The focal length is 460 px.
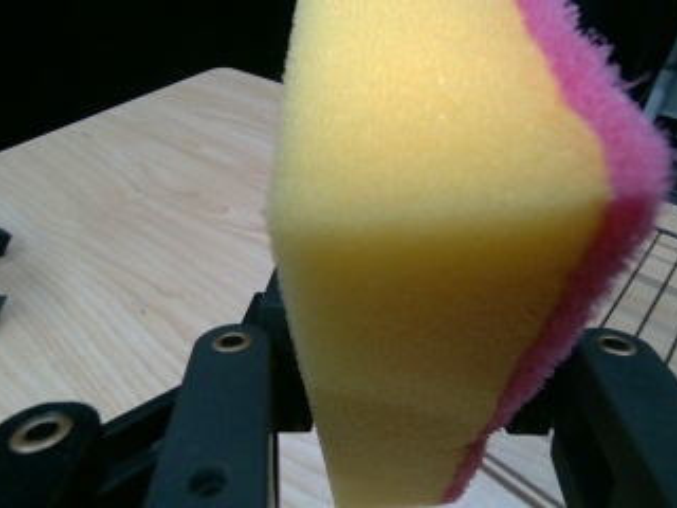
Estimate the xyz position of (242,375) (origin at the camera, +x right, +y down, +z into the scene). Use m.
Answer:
(-0.014, 0.018, 0.068)

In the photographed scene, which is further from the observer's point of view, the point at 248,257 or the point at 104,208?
the point at 104,208

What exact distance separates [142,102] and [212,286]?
375mm

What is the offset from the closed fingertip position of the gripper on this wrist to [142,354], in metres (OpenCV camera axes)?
(-0.140, 0.059, 0.191)

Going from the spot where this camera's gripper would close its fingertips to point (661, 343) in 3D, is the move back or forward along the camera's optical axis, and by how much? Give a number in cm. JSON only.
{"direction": "forward", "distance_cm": 17.1}

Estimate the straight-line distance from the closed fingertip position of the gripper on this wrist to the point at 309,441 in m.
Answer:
0.17

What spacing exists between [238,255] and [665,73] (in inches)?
57.22

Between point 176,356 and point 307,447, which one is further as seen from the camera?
point 176,356

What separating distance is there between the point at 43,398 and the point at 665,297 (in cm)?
41.1

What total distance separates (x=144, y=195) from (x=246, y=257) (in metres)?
0.15

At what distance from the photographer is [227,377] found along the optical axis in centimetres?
6.7

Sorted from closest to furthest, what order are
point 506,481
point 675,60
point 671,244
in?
point 506,481
point 671,244
point 675,60

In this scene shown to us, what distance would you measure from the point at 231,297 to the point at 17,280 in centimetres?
17.4

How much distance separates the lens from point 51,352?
30.9cm

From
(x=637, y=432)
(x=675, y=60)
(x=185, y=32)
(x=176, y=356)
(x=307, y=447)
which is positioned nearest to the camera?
(x=637, y=432)

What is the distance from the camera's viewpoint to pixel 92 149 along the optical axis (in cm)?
51.8

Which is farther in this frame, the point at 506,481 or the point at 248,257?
the point at 248,257

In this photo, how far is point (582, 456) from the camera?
0.218 feet

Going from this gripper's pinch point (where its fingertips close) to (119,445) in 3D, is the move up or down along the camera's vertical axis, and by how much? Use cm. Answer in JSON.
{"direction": "down", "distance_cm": 2.0}

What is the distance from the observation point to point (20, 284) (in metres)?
0.36

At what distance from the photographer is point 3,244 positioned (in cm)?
38.2

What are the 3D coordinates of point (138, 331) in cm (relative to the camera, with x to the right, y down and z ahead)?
(-13.5, 5.2, 31.7)

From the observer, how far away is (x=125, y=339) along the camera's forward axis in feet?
1.03

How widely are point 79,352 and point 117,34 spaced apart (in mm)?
933

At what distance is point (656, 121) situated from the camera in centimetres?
136.9

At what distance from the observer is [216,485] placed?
4.9 centimetres

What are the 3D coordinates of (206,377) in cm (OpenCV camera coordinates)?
(-1.9, 1.8, 6.7)
